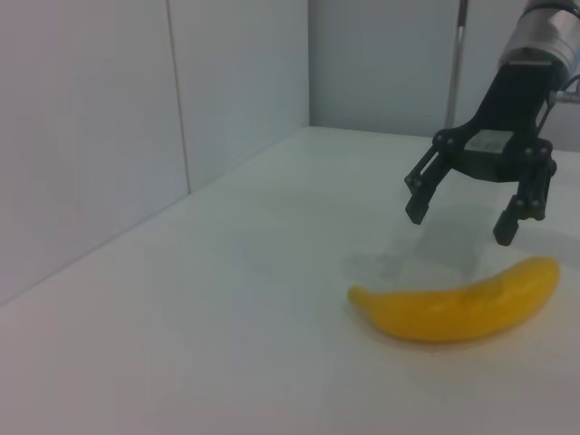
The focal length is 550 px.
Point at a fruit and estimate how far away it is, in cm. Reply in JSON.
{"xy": [463, 304], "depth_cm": 40.6}
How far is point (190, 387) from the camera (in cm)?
37.6
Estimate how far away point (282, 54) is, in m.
0.861
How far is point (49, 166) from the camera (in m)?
0.492
